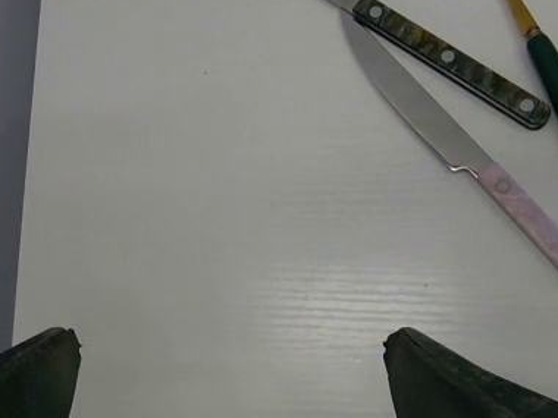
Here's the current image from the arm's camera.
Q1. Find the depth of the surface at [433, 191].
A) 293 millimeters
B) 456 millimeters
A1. A

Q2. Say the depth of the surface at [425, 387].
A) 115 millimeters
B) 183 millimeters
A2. A

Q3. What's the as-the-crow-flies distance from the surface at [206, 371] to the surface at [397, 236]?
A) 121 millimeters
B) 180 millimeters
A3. A

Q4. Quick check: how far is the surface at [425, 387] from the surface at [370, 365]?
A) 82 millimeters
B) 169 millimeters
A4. B

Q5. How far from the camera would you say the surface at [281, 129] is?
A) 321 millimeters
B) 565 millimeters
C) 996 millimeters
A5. A

